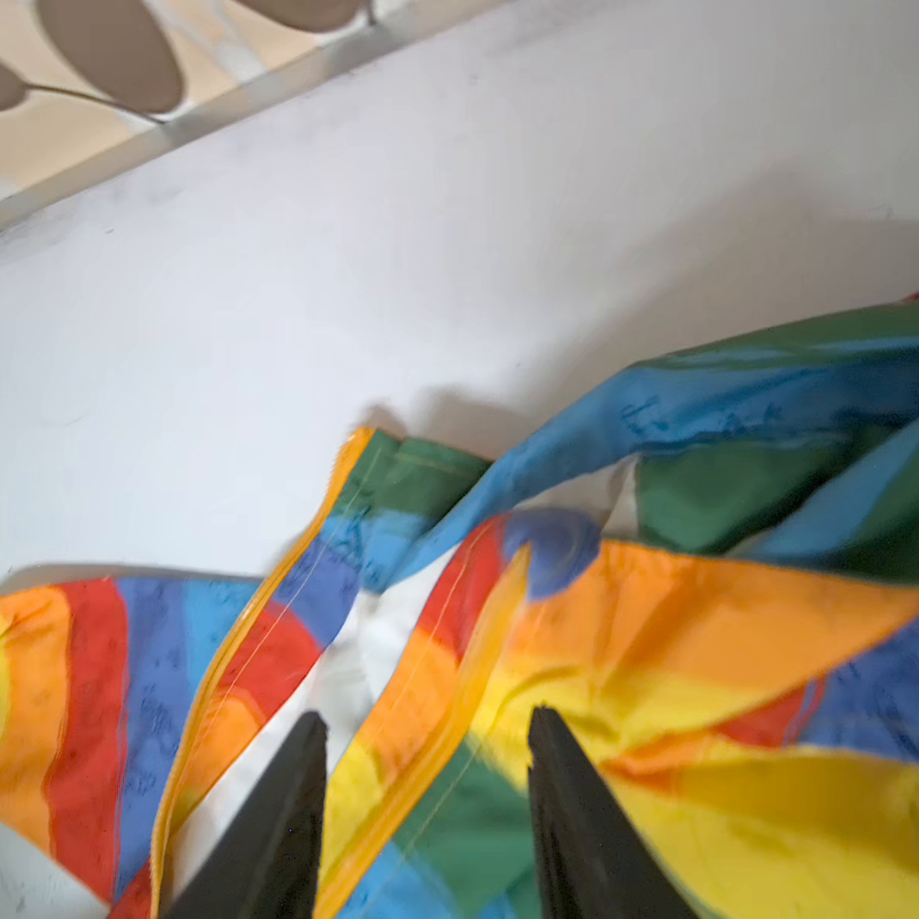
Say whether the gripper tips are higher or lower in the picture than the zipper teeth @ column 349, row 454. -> lower
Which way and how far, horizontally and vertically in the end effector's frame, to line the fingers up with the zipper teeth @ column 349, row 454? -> 0.034 m left and 0.026 m down
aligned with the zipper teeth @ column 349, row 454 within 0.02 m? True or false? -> false
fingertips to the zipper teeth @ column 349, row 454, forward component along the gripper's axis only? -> 0.157 m
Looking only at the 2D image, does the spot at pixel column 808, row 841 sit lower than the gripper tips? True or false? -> true
